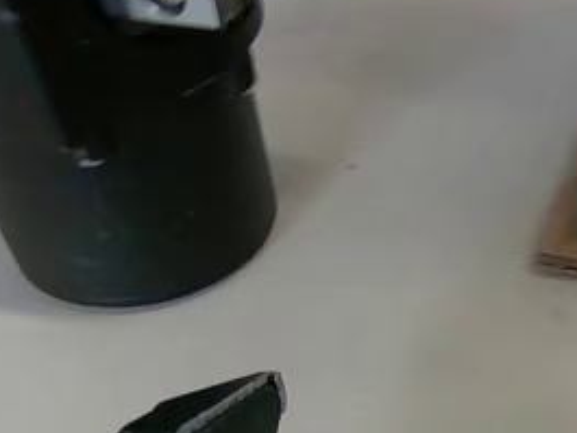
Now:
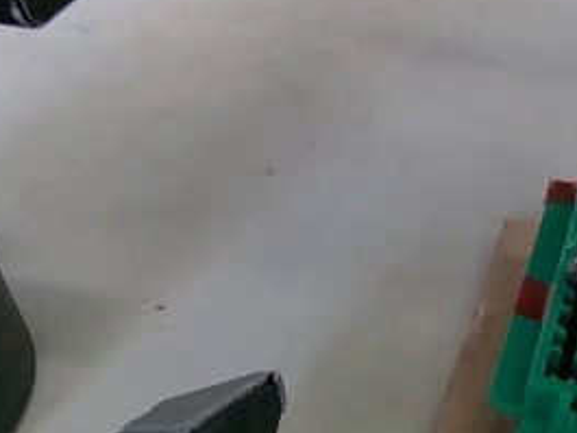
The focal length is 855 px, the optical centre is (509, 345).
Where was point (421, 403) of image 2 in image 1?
[535, 220]
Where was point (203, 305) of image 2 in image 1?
[381, 162]
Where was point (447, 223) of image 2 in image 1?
[547, 112]
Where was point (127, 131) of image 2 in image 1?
[310, 51]
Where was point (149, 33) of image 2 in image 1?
out of view
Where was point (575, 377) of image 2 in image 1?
out of view
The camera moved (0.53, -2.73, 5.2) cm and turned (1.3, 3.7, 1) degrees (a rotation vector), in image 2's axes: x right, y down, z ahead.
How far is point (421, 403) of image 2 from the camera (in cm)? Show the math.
Same point in image 1: (535, 220)
Lens distortion: small
Without the rotation = (535, 220) rotated by (-1.3, -3.7, -1) degrees = (478, 240)
Shift in y = 240 - 403 = -163 px
Pixels from centre = 240 - 345 = -105 px
Depth = (focal length * move down - pixels from centre * move ahead) / shift = (855 * (-2.73) - (-105) * 5.2) / (-163) = (-2334.15 - (-546)) / (-163) = -1788.15 / (-163) = 11.0 cm
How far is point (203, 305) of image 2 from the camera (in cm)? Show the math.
Same point in image 1: (381, 162)
Lens distortion: small
Without the rotation = (381, 162) rotated by (-1.3, -3.7, -1) degrees = (322, 183)
Shift in y = 183 - 305 = -122 px
Pixels from centre = 183 - 345 = -162 px
Depth = (focal length * move down - pixels from centre * move ahead) / shift = (855 * (-2.73) - (-162) * 5.2) / (-122) = (-2334.15 - (-842.4)) / (-122) = -1491.75 / (-122) = 12.2 cm
